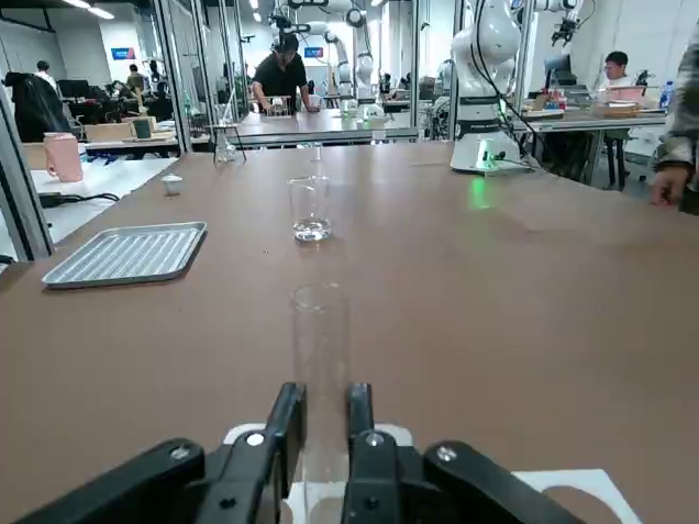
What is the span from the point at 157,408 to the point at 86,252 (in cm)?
48.3

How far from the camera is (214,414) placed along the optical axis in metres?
0.357

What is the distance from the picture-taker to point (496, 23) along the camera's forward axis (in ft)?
3.482

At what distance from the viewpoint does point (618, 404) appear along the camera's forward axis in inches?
13.75

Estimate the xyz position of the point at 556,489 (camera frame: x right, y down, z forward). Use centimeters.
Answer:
(13.8, 15.2, 27.9)

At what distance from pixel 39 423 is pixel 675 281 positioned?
0.725 meters

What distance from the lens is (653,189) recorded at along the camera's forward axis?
91.0 cm

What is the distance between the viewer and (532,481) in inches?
11.00

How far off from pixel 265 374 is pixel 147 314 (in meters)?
0.207

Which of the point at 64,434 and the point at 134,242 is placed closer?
the point at 64,434

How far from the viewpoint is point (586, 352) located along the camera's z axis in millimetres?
418

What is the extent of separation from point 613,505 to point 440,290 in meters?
0.388

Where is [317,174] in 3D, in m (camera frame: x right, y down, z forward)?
(-0.098, -0.267, 1.301)

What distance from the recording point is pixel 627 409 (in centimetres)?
34.5

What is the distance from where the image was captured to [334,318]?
14.2 centimetres

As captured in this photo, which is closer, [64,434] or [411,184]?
[64,434]

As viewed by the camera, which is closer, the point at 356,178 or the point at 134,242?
the point at 134,242
